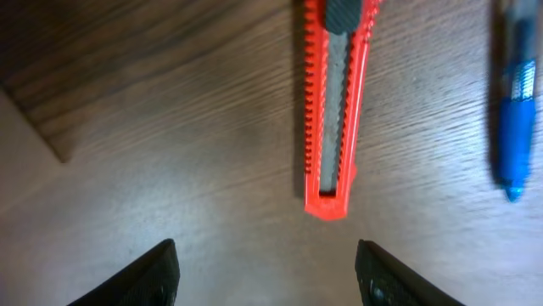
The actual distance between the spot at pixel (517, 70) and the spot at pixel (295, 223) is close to 127 millimeters.
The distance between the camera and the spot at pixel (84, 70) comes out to 138 millimeters.
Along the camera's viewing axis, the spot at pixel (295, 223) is 169 millimeters out.
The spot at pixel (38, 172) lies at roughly 178 millimeters from the camera.
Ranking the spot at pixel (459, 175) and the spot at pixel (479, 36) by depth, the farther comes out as the spot at pixel (459, 175).
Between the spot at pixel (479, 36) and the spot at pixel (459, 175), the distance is 67 millimeters.
